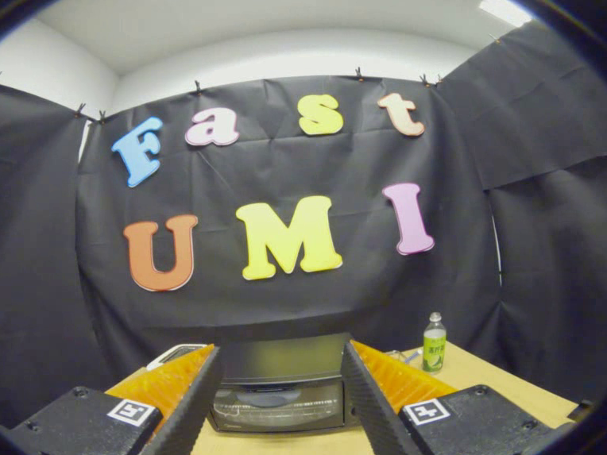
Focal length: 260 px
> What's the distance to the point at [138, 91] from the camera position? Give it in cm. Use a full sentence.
The depth of the point at [138, 91] is 115.2 centimeters.
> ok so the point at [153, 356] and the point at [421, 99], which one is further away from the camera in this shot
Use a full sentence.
Of the point at [153, 356] and the point at [421, 99], the more distant from the viewpoint is the point at [421, 99].
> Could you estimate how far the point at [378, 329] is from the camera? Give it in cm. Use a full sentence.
Looking through the camera, the point at [378, 329] is about 83.5 centimeters away.
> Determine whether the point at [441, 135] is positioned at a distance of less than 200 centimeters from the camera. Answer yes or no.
yes
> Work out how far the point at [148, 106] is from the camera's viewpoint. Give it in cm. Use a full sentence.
The distance between the lens and the point at [148, 106] is 102.3 centimeters.
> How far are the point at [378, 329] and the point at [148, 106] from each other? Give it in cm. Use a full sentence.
The point at [148, 106] lies at a distance from the point at [378, 329] of about 160.7 centimeters.
